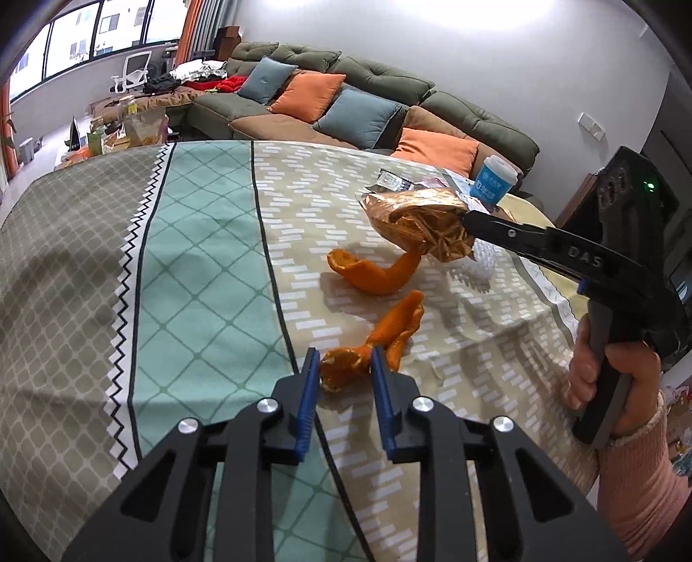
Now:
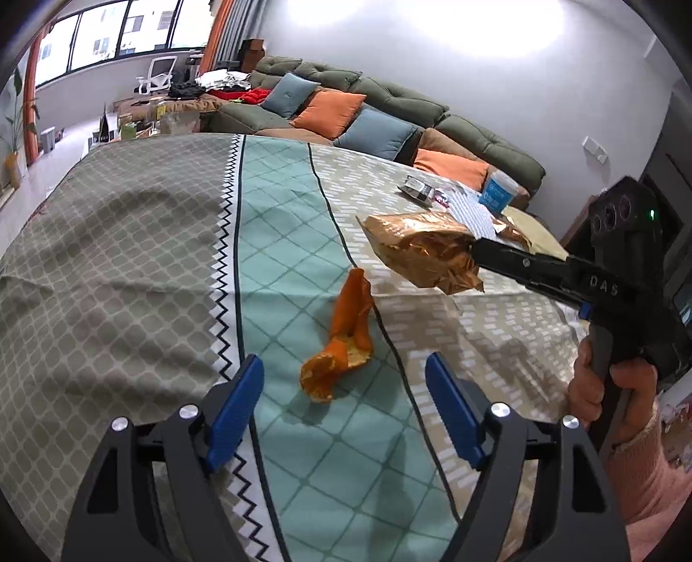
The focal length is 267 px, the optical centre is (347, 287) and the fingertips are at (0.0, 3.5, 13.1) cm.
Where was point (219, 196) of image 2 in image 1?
[120, 249]
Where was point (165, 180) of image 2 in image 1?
[69, 232]
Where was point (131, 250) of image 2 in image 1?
[39, 339]
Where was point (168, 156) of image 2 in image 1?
[85, 190]
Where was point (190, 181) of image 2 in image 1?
[93, 229]
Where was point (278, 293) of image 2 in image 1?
[176, 400]
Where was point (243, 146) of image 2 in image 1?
[169, 159]
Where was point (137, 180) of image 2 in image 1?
[45, 236]
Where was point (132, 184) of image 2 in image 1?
[40, 244]
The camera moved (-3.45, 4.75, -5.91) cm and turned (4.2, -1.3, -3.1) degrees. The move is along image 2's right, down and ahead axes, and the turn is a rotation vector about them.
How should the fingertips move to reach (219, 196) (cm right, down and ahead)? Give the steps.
Same point in image 1: (120, 249)
Lens distortion: too large to triangulate
Depth: about 18.0 cm
Right of the camera: about -9.8 cm
Down from the camera: about -7.0 cm
Offset = (right, down, depth) - fingertips = (-9.8, -7.0, 18.0) - (0.0, 3.5, 13.1) = (-9.8, -10.5, 4.9) cm
Would closing now pinch that exact spot? no
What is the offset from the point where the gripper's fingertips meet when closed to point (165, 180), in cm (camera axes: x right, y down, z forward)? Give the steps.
Same point in image 1: (69, 232)
Lens distortion: too large to triangulate
Depth: about 17.0 cm
Right of the camera: about -15.1 cm
Down from the camera: about -8.9 cm
Offset = (right, down, depth) - fingertips = (-15.1, -8.9, 17.0) - (0.0, 3.5, 13.1) = (-15.1, -12.4, 3.9) cm
Would closing now pinch that exact spot? no
